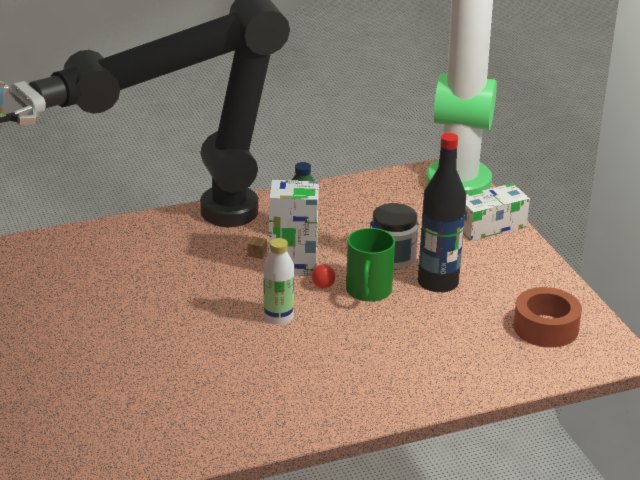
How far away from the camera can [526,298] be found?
2.595m

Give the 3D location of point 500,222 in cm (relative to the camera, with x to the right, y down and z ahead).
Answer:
(34.7, -3.4, 284.6)

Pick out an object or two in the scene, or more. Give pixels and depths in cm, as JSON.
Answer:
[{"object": "mug", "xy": [370, 264], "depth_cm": 261.7}, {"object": "box", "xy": [495, 212], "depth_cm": 282.6}]

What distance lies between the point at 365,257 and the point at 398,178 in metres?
0.458

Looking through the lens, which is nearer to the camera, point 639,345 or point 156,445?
point 156,445

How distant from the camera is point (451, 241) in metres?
2.633

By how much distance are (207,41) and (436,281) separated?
60.2 cm

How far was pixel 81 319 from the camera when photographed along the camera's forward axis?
259.4 cm

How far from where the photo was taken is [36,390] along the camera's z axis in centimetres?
242.4

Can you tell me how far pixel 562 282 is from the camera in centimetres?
272.6

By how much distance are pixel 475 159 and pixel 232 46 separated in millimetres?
564

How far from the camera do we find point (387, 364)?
98.62 inches

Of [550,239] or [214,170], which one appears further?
[550,239]

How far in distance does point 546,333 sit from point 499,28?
330.3 cm

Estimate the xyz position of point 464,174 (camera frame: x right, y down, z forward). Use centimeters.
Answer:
(28.8, -13.1, 295.2)

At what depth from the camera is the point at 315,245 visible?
105.80 inches

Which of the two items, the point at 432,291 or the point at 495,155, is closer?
the point at 432,291

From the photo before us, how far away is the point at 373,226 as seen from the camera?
2.725 metres
